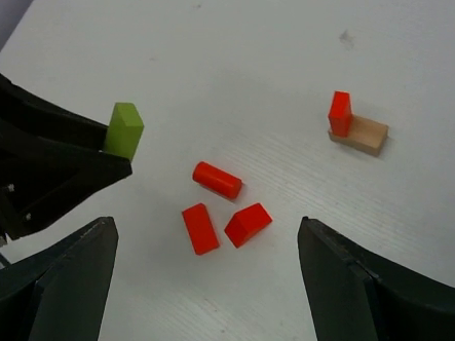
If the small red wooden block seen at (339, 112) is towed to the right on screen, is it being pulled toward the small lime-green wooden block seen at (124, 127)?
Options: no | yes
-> no
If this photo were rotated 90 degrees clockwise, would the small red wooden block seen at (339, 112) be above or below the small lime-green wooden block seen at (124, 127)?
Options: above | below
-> below
